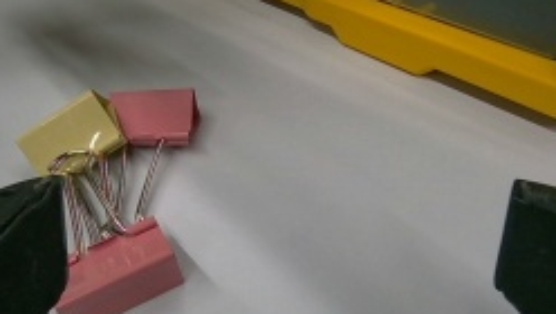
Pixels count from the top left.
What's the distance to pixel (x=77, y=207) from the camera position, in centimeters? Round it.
20cm from the camera.
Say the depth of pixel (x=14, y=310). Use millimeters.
I'd estimate 68mm.
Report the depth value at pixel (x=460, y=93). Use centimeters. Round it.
Depth: 24cm.
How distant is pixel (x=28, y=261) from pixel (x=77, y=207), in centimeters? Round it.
About 14cm apart.
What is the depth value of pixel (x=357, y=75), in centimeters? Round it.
The camera is 26cm from pixel (x=357, y=75).
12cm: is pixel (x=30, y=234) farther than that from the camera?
nope
